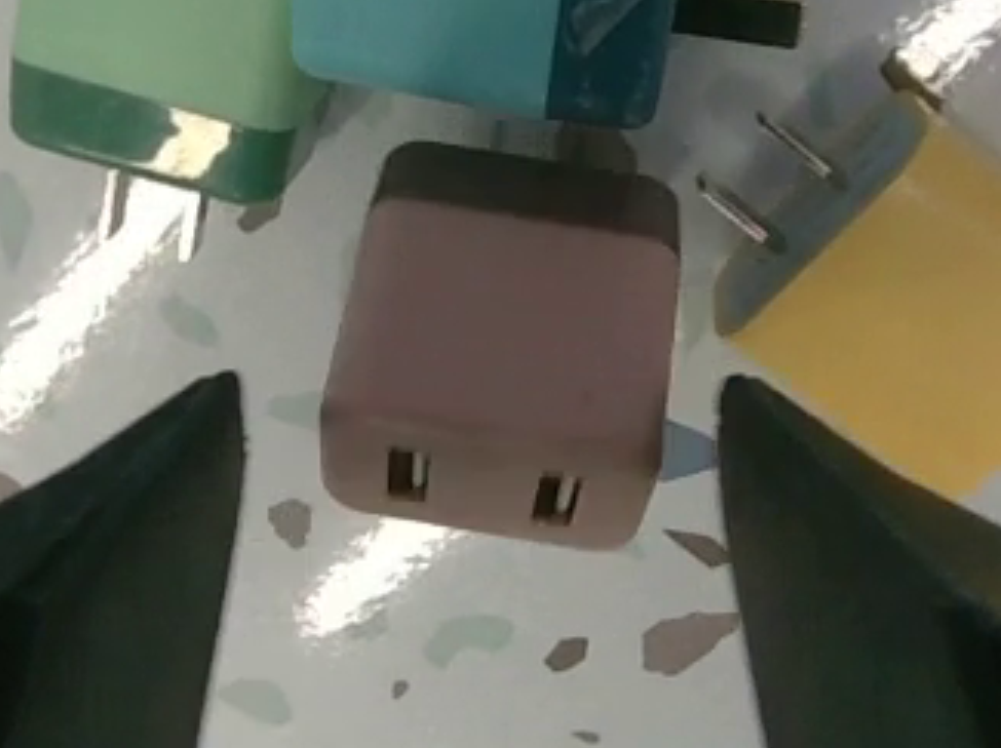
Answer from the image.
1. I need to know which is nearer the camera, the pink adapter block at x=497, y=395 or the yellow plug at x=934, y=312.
pink adapter block
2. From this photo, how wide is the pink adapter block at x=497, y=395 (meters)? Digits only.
0.039
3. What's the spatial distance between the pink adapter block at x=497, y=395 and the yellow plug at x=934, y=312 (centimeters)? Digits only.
6.3
